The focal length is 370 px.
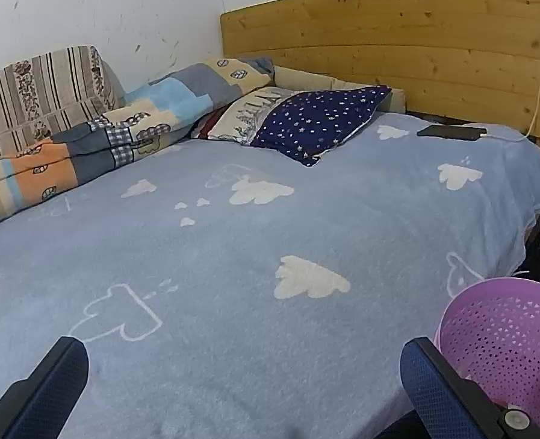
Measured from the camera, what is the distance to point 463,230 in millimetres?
502

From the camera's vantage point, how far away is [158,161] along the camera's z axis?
3.275 ft

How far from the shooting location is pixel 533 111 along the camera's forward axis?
2.329 ft

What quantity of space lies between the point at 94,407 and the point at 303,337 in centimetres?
22.9

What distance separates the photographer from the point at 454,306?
369mm

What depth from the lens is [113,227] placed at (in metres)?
0.672

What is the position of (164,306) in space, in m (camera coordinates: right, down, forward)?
(-0.132, 0.108, 0.440)

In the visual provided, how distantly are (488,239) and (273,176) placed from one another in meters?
0.441

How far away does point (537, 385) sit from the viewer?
370mm

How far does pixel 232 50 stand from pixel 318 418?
59.74 inches

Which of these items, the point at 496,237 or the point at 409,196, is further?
the point at 409,196

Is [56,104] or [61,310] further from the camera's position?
[56,104]

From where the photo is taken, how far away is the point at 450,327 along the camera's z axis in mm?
383

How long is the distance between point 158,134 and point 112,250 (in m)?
0.543

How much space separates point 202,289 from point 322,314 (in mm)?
159

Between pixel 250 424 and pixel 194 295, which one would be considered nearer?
pixel 250 424

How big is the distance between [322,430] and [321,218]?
0.345 meters

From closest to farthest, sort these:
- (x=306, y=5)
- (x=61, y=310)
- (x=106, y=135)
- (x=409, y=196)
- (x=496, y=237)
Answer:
(x=61, y=310) < (x=496, y=237) < (x=409, y=196) < (x=106, y=135) < (x=306, y=5)

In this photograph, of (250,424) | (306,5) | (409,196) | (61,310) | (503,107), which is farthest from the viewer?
(306,5)

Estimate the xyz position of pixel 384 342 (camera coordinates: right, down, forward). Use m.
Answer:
(0.123, 0.128, 0.363)

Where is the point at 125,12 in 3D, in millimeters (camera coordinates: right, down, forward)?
(-548, -813, 1204)

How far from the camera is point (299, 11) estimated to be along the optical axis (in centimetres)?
114.5

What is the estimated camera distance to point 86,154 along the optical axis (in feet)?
3.046
